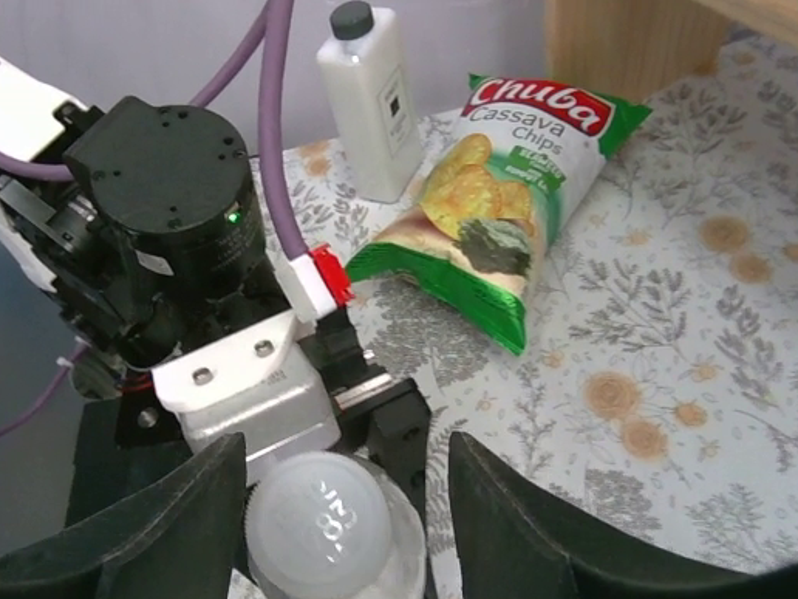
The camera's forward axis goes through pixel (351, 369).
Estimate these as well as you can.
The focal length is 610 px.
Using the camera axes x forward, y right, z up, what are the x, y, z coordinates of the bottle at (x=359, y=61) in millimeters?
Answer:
(490, 6, 250)
